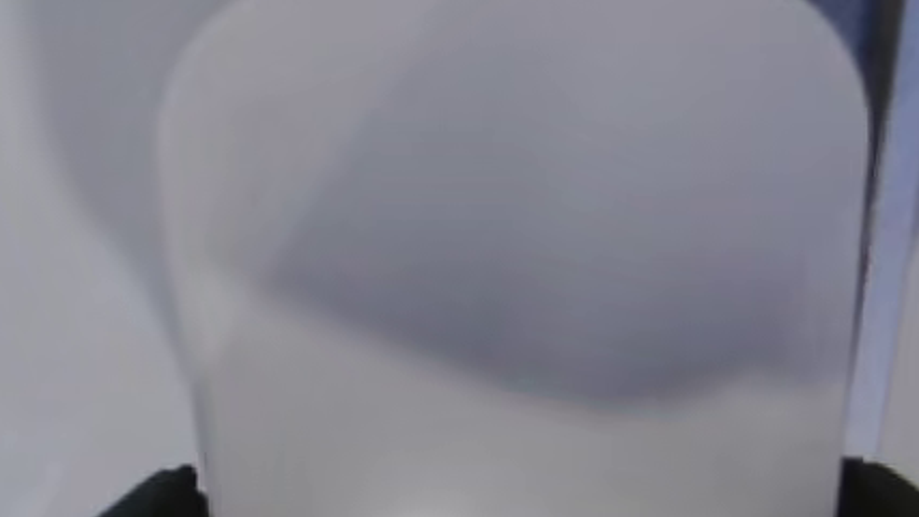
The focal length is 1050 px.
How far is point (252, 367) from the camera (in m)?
0.10
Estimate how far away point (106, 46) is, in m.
0.12
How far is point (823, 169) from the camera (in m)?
0.10
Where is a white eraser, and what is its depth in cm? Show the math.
Location: (519, 328)
Edges: (199, 413), (842, 413)
Size in pixels = 842 - 199 = 643 px
Actual size ≈ 6.2 cm
Distance = focal length * actual size / size in pixels = 1050 * 6.2 / 643 = 10.1 cm
